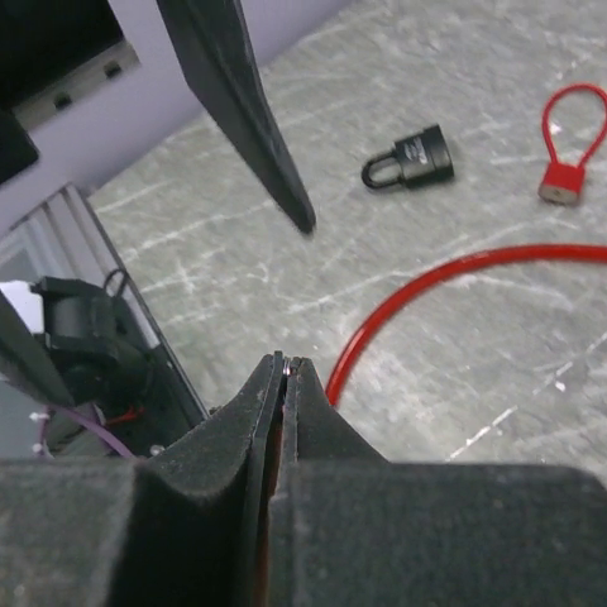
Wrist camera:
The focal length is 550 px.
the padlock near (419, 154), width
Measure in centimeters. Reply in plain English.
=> Around 4.9 centimeters, I'd say.
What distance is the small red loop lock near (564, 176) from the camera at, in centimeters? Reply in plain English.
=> About 48.9 centimeters.
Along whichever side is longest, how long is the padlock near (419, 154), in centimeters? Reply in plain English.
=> It's 8.8 centimeters long.
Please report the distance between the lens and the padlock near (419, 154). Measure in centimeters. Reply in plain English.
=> Depth: 53.5 centimeters.
